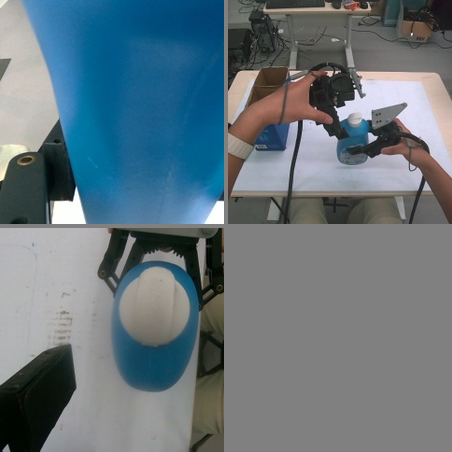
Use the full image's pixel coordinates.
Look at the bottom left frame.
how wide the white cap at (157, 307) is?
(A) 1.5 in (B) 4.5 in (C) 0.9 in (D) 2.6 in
A
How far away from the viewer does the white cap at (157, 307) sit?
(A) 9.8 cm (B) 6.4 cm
A
